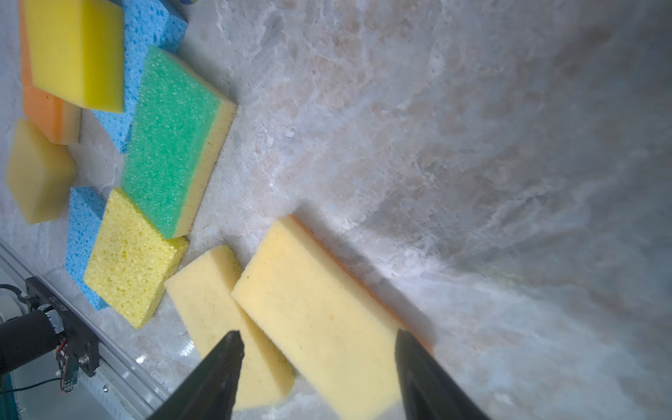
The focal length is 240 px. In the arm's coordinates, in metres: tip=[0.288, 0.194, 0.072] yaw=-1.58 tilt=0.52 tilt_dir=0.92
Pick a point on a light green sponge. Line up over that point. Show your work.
Light green sponge: pixel (183, 118)
Spot straight below the gripper: (346, 294)
Gap right in the image ≈ -0.115 m
Gap up in the image ≈ 0.096 m
Image right, in the arm's axes = (cos(yaw), sin(yaw)) = (cos(-1.58), sin(-1.58)) = (-0.009, -1.000)
Image up, in the arm's axes = (-sin(yaw), cos(yaw)) = (1.000, -0.009)
Move = gap right × image right + gap up × image up = -0.115 × (-0.009, -1.000) + 0.096 × (1.000, -0.009) = (0.097, 0.114) m
New position = tip + move = (0.288, 0.194) + (0.097, 0.114) = (0.385, 0.308) m
Distance to move = √(0.097² + 0.114²) = 0.150 m
Already lined up (within 0.02 m)? 0.150 ≥ 0.02, so no
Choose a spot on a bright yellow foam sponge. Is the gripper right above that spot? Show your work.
Bright yellow foam sponge: pixel (75, 29)
Spot straight below the gripper: (346, 294)
Gap right in the image ≈ -0.185 m
Gap up in the image ≈ 0.153 m
Image right, in the arm's axes = (cos(yaw), sin(yaw)) = (cos(-1.58), sin(-1.58)) = (-0.009, -1.000)
Image up, in the arm's axes = (-sin(yaw), cos(yaw)) = (1.000, -0.009)
Move = gap right × image right + gap up × image up = -0.185 × (-0.009, -1.000) + 0.153 × (1.000, -0.009) = (0.155, 0.184) m
New position = tip + move = (0.288, 0.194) + (0.155, 0.184) = (0.443, 0.378) m
Distance to move = √(0.155² + 0.184²) = 0.241 m
Lined up (within 0.02 m)? 0.241 ≥ 0.02, so no
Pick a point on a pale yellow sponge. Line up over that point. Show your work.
Pale yellow sponge: pixel (134, 260)
Spot straight below the gripper: (346, 294)
Gap right in the image ≈ -0.203 m
Gap up in the image ≈ -0.012 m (measured in the arm's xy plane; from this camera angle, the point appears above the landing spot)
Image right, in the arm's axes = (cos(yaw), sin(yaw)) = (cos(-1.58), sin(-1.58)) = (-0.009, -1.000)
Image up, in the arm's axes = (-sin(yaw), cos(yaw)) = (1.000, -0.009)
Move = gap right × image right + gap up × image up = -0.203 × (-0.009, -1.000) + (-0.012) × (1.000, -0.009) = (-0.010, 0.203) m
New position = tip + move = (0.288, 0.194) + (-0.010, 0.203) = (0.278, 0.397) m
Distance to move = √((-0.010)² + 0.203²) = 0.203 m
Already lined up (within 0.02 m)? 0.203 ≥ 0.02, so no
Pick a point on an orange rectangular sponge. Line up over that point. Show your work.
Orange rectangular sponge: pixel (52, 114)
Spot straight below the gripper: (346, 294)
Gap right in the image ≈ -0.306 m
Gap up in the image ≈ 0.116 m
Image right, in the arm's axes = (cos(yaw), sin(yaw)) = (cos(-1.58), sin(-1.58)) = (-0.009, -1.000)
Image up, in the arm's axes = (-sin(yaw), cos(yaw)) = (1.000, -0.009)
Move = gap right × image right + gap up × image up = -0.306 × (-0.009, -1.000) + 0.116 × (1.000, -0.009) = (0.119, 0.305) m
New position = tip + move = (0.288, 0.194) + (0.119, 0.305) = (0.407, 0.499) m
Distance to move = √(0.119² + 0.305²) = 0.327 m
Already lined up (within 0.02 m)? 0.327 ≥ 0.02, so no
